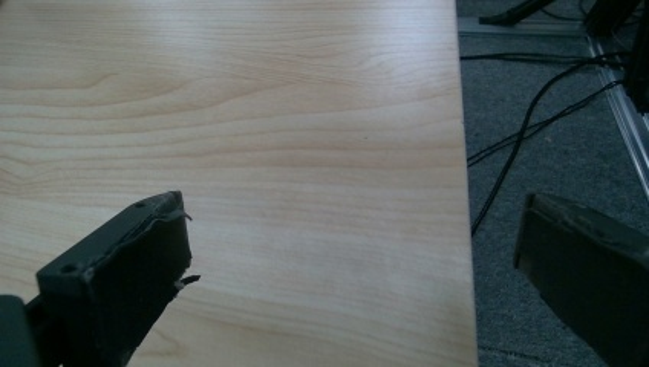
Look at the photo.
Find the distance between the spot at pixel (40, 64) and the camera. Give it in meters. Depth: 0.206 m.
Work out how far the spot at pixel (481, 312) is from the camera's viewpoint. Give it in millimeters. Approximately 706 mm.
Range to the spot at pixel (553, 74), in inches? I'd estimate 40.7 in.
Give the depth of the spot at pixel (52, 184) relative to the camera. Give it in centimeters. Close to 15.8 cm.
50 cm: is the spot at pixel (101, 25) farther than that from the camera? no
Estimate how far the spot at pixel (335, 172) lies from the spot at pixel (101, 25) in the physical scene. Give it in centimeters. I'd say 20.1 cm.
